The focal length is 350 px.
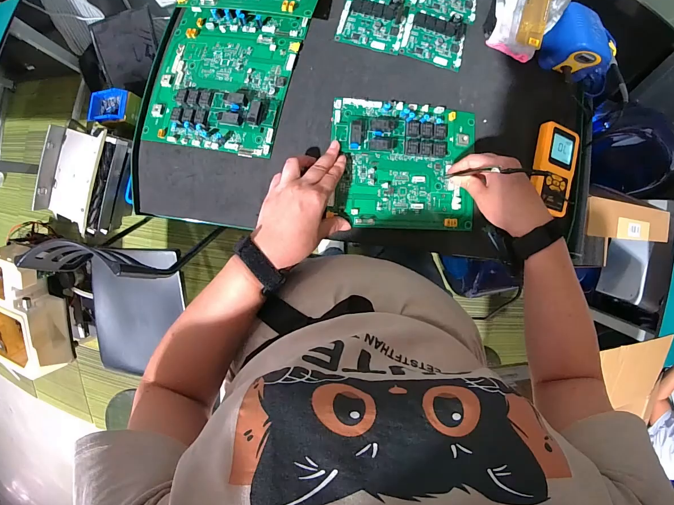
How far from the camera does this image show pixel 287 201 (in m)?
0.377

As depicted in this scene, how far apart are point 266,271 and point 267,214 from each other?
0.064 m

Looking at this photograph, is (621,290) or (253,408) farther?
(621,290)

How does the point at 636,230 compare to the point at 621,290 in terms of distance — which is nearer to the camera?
the point at 636,230

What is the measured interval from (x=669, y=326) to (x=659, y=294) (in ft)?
1.176

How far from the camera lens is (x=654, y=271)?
847 mm

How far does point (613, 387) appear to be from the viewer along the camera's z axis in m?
0.531

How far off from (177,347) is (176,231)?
1.106m

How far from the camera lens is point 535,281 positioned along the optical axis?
33.3 cm

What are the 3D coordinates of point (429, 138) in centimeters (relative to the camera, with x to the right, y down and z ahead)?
(12.0, -15.4, 43.9)

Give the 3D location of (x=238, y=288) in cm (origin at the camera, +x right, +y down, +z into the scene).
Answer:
(-10.2, 3.7, 34.9)

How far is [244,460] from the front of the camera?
0.559 ft

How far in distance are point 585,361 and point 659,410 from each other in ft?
2.839

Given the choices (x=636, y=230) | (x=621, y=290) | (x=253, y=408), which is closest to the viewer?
(x=253, y=408)

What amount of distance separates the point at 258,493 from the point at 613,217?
76.0 centimetres

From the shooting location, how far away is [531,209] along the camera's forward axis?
1.051 feet

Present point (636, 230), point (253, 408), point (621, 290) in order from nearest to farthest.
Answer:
1. point (253, 408)
2. point (636, 230)
3. point (621, 290)

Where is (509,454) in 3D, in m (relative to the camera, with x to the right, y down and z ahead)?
(0.098, 0.127, 0.168)

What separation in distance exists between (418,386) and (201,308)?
23.3 centimetres

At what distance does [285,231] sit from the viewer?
14.42 inches

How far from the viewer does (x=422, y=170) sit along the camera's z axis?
1.491 ft

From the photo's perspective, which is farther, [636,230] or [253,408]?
[636,230]

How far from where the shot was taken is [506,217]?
1.102 ft
